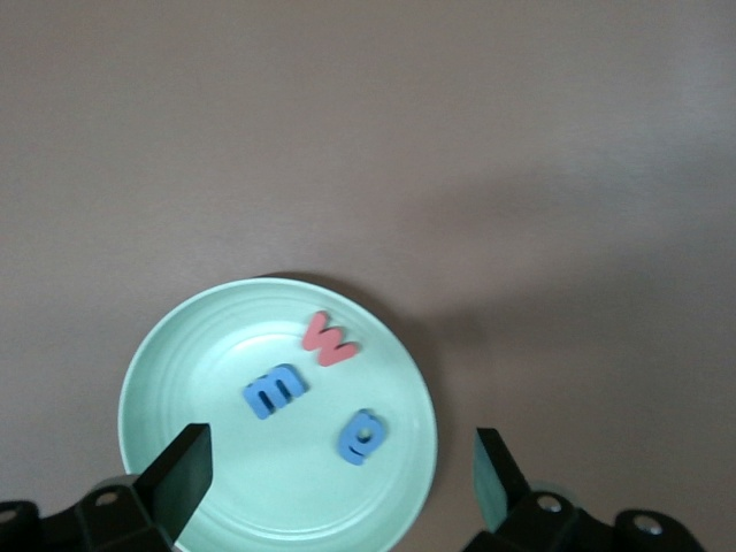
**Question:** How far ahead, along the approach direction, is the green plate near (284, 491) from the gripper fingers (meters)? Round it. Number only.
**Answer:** 0.13

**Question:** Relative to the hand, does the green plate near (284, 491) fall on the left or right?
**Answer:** left

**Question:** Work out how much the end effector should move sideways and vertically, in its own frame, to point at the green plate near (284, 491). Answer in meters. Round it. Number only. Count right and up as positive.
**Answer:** [-0.05, -0.09]

